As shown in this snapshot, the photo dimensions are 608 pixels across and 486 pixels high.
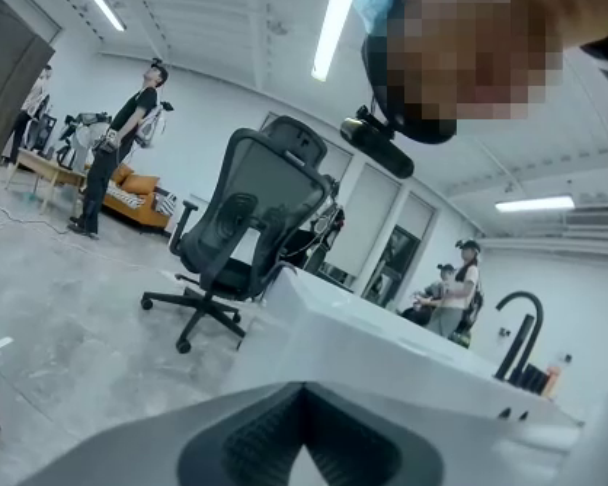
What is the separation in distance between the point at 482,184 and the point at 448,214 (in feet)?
3.348

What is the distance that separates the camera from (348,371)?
0.282 metres

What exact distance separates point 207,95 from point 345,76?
2176mm

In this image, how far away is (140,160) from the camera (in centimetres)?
290.3

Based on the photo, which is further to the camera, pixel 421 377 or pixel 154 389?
pixel 154 389

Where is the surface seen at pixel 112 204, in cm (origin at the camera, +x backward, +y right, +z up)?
(-226.6, -242.8, 57.1)

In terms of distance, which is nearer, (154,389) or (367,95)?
(154,389)

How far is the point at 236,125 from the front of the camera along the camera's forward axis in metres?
3.197

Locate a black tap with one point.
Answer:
(538, 319)

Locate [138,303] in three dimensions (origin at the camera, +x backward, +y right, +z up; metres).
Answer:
(-0.984, -0.902, -0.307)

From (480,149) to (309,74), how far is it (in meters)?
2.421

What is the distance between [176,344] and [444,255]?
432.6cm

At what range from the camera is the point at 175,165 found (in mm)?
3020

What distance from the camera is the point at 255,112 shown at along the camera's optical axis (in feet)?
10.657

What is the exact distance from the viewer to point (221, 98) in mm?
3143

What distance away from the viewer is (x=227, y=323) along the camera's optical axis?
3.558 feet

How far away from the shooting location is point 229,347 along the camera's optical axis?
1035 mm

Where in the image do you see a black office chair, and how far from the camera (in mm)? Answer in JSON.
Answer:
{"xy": [240, 214], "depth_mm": 953}

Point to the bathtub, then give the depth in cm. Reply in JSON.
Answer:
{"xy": [408, 345], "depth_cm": 30.2}
